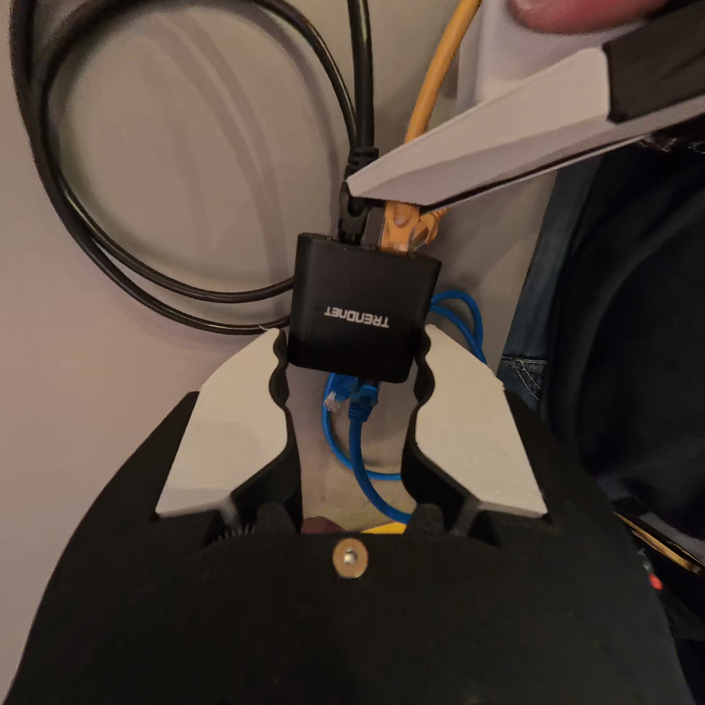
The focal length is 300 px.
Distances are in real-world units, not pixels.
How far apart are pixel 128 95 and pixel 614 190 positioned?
365mm

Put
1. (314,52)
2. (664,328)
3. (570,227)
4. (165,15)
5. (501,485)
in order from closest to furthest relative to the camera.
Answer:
(501,485) < (165,15) < (314,52) < (664,328) < (570,227)

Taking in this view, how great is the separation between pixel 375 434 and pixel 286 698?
0.226m

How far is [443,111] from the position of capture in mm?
184

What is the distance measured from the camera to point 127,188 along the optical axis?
145 mm

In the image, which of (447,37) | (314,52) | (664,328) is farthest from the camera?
(664,328)

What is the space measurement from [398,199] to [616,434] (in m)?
0.299

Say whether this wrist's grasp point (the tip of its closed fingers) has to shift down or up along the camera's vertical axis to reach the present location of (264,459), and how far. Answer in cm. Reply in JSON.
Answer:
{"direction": "down", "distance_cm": 3.5}

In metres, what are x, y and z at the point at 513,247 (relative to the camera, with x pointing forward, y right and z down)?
(0.241, 0.131, -0.085)

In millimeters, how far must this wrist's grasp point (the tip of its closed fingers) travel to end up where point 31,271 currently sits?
158

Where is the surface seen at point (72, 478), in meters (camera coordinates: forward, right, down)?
(0.182, -0.172, 0.078)

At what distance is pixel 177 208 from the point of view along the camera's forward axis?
15.5cm

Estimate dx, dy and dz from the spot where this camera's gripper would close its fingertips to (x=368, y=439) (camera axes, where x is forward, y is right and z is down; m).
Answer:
(0.114, 0.013, 0.086)

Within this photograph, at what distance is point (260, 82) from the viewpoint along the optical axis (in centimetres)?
14.9

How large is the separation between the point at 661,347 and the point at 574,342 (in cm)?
5.5

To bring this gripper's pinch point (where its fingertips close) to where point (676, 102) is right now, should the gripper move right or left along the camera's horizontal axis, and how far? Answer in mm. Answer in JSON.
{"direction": "right", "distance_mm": 63}

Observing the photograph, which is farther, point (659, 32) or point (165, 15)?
point (165, 15)

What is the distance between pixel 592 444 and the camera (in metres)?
0.286

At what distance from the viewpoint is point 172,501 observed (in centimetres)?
6.1

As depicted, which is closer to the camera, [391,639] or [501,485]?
[391,639]

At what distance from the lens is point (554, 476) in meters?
0.065

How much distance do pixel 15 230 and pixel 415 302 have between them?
184mm

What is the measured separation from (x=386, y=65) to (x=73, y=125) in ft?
0.521

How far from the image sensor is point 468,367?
99 mm

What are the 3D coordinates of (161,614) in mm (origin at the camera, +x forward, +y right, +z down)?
(43, -28, 38)

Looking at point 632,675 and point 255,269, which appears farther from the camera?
point 255,269

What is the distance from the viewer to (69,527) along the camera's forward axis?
0.628ft
